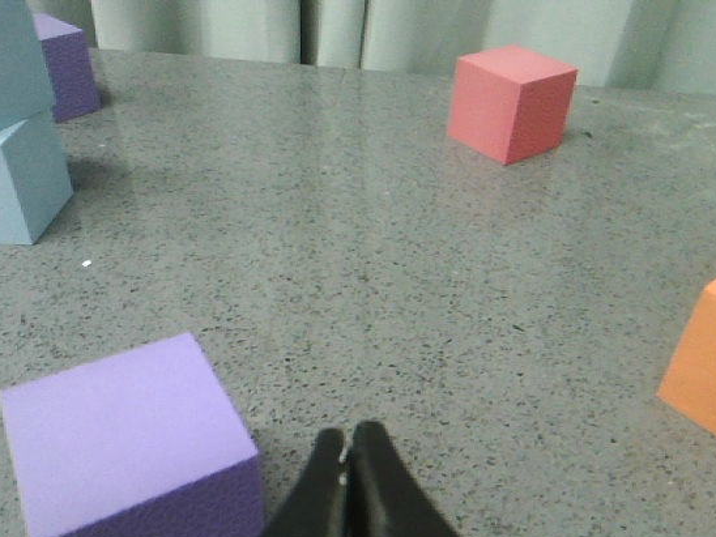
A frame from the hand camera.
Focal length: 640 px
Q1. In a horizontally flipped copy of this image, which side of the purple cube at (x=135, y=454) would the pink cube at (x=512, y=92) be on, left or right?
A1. left

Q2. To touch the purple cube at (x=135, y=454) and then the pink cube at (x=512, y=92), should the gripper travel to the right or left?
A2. right

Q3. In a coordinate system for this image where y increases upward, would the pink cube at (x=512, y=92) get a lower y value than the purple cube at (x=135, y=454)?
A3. no

